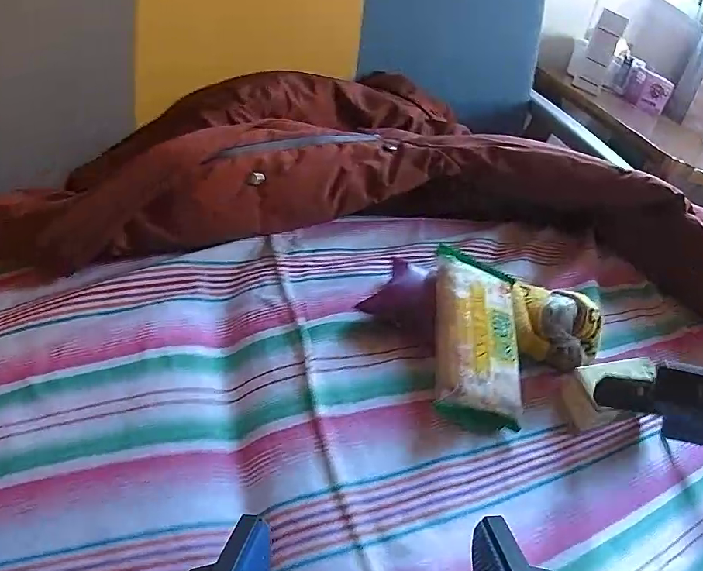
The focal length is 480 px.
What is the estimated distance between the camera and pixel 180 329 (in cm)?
27.1

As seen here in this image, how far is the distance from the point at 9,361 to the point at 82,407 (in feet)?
0.23

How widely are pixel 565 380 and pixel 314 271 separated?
181 millimetres

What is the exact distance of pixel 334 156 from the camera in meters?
0.35

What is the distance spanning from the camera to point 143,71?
69.1 centimetres

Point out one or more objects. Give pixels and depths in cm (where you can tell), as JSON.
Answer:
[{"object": "maroon jacket", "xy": [303, 166], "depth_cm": 33.2}, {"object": "cluttered desk", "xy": [652, 114], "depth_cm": 111.8}, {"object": "packet", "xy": [475, 341], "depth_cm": 25.0}, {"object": "carton", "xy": [610, 372]}]

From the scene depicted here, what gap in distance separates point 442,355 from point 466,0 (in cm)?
79.3

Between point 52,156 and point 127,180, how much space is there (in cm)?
61.8

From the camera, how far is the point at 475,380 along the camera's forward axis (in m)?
0.24

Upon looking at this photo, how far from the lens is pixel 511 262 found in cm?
36.7

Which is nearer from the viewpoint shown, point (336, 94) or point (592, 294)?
point (592, 294)

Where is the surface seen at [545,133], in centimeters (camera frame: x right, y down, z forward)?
(37.5, -32.2, 87.0)

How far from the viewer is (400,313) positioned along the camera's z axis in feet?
0.92

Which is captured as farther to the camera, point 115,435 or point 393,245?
point 393,245

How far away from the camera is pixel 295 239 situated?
0.35m

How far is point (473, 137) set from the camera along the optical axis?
0.39 meters

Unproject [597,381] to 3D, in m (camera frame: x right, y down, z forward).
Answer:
(0.137, 0.048, 0.238)

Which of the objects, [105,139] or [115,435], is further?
[105,139]
